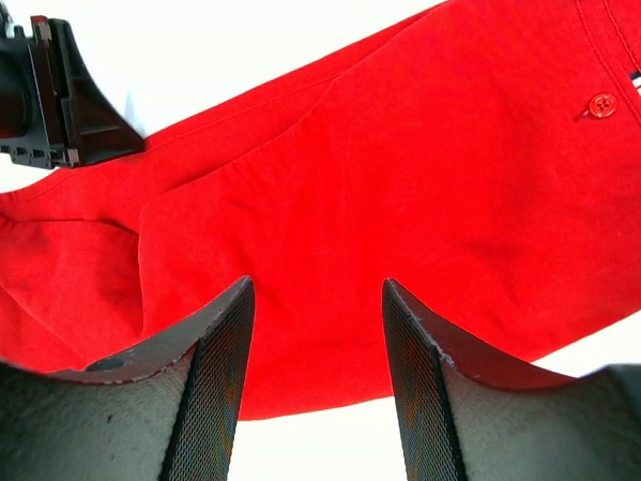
How far is the surface at x=457, y=400 from the surface at x=263, y=208 in millimeters?
Approx. 282 mm.
What's the distance from my viewpoint to the surface at x=567, y=5 in millimeters?
Approx. 255 mm.
Estimate the camera's range to the surface at x=89, y=276. Use millimeters.
Approx. 381 mm.
Report the point-to-point distance between the surface at x=185, y=448 and the surface at x=567, y=5. Use millimeters.
Approx. 313 mm.
How far away from the viewer does the surface at x=263, y=208 sit in millimeters?
Approx. 335 mm.
Calculate the distance from the surface at x=231, y=397 to the surface at x=476, y=143. Use millimeters.
Approx. 240 mm.
Of the two, the surface at x=231, y=397 and the surface at x=476, y=143, which is closest to the camera?
The surface at x=231, y=397.
Depth estimate for the surface at x=457, y=400, please. Use millimeters.
Approx. 65 mm.
